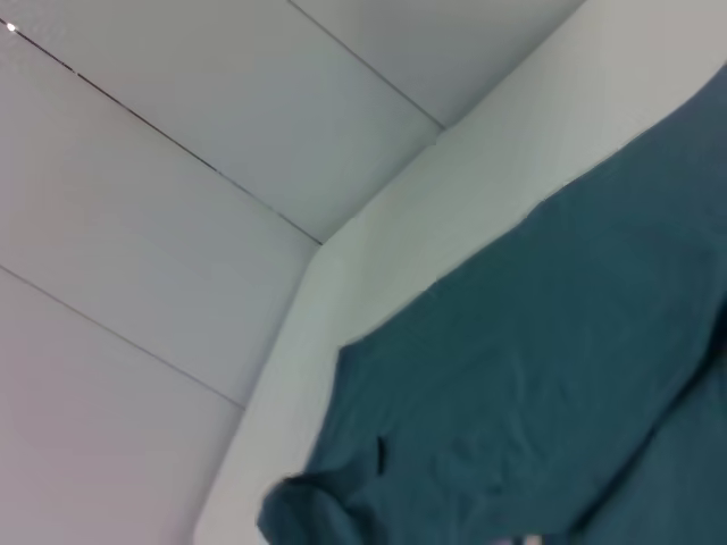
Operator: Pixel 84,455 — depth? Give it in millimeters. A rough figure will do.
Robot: 926 mm
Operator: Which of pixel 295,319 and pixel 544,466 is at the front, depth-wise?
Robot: pixel 544,466
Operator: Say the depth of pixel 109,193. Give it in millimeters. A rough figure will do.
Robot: 1143 mm
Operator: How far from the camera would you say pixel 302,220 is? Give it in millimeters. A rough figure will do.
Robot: 1323 mm
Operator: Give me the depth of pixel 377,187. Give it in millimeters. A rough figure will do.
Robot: 1224 mm
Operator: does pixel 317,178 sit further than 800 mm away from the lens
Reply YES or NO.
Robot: YES
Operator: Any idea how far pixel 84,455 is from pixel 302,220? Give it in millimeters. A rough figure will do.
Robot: 583 mm
